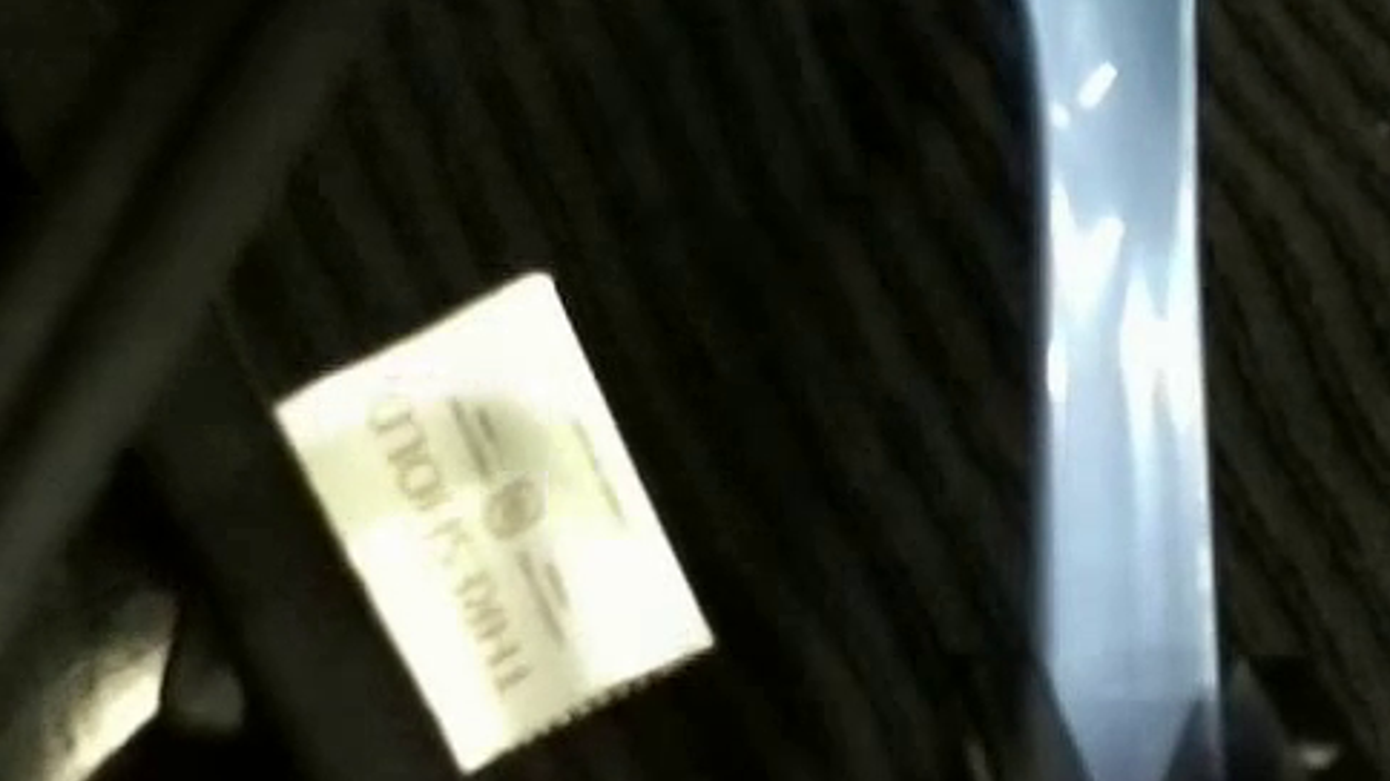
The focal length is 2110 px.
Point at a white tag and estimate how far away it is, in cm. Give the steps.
Position in the image: (452, 437)
Endpoints: (410, 340), (592, 705)
Apparent size = sqrt((592 - 410)^2 + (705 - 340)^2) = 408 px
Real size: about 3.9 cm
Distance from the camera = focal length * real size / apparent size = 2110 * 3.9 / 408 = 20.2 cm
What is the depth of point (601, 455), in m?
0.200
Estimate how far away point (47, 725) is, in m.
0.270
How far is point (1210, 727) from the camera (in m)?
0.169
